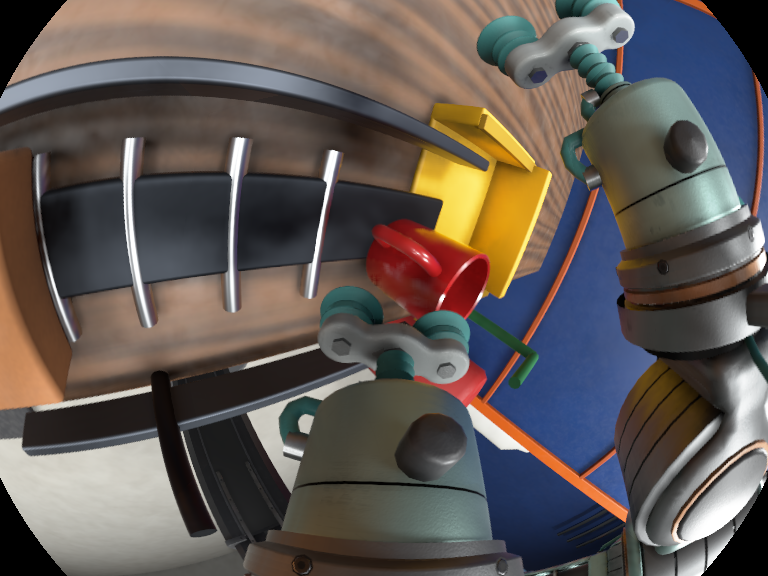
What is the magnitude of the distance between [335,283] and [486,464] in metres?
4.26

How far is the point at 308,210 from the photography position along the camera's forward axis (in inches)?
6.98

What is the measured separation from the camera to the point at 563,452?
3.960 feet

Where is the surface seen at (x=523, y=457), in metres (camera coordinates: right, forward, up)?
(1.921, 2.655, -2.335)

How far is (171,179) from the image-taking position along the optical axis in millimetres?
102

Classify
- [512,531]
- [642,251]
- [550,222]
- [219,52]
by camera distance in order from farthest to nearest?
[512,531], [550,222], [219,52], [642,251]

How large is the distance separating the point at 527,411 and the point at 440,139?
71.83 inches

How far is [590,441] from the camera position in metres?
1.07

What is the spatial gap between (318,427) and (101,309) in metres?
0.19

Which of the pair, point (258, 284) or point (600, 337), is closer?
point (258, 284)

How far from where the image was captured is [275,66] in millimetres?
114

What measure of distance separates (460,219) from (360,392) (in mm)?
315

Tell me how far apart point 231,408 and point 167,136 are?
198 millimetres

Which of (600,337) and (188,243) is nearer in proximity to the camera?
(188,243)

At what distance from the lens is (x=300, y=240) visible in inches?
7.31

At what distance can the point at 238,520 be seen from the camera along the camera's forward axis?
1.186ft

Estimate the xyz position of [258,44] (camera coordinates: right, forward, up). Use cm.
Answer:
(-7.9, 9.7, 15.4)

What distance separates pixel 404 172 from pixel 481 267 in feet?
0.39

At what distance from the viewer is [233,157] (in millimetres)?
123

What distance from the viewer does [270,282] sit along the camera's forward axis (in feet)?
0.66

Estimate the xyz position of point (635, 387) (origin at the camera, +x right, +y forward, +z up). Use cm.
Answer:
(11.1, 6.9, -4.4)

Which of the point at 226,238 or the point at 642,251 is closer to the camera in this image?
the point at 642,251

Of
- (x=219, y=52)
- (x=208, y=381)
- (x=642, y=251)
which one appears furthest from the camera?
(x=208, y=381)
